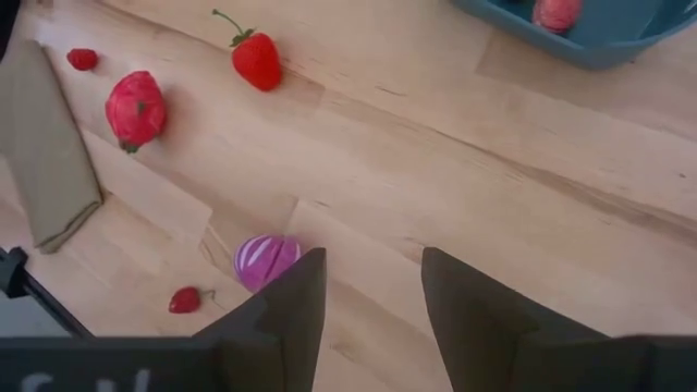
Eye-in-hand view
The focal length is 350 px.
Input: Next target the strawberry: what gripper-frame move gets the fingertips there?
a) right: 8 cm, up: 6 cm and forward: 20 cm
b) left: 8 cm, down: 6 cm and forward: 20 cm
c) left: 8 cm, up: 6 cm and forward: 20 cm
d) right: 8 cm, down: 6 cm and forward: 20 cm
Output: c
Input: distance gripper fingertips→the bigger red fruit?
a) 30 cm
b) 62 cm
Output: a
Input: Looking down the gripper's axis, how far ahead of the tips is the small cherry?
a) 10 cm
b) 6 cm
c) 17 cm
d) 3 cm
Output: c
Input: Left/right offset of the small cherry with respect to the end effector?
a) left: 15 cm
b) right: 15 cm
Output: a
